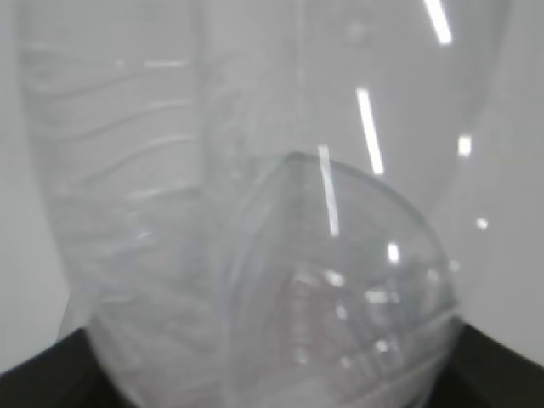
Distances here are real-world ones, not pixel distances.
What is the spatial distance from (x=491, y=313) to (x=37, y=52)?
1.334 feet

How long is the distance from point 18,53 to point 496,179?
378mm

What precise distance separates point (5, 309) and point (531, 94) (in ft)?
1.392

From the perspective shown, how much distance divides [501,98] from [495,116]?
14 millimetres

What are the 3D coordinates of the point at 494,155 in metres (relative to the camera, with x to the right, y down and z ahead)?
(0.166, -0.025, 0.318)

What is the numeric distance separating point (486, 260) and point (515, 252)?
0.021m

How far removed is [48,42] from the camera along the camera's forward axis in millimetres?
344

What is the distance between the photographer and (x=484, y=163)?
321 mm

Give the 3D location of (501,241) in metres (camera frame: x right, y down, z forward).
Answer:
(0.168, 0.039, 0.311)

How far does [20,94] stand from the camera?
1.078 feet

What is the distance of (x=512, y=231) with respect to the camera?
30.7cm

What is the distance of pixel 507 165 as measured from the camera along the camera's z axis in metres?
0.312

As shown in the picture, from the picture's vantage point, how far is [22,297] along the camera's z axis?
1.113 ft

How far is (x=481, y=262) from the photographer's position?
31.8 centimetres

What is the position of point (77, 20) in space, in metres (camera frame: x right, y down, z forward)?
(-0.163, -0.140, 0.351)

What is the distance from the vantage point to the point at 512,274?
305 mm

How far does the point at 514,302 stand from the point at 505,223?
0.057 meters

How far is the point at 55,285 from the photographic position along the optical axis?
1.250 ft
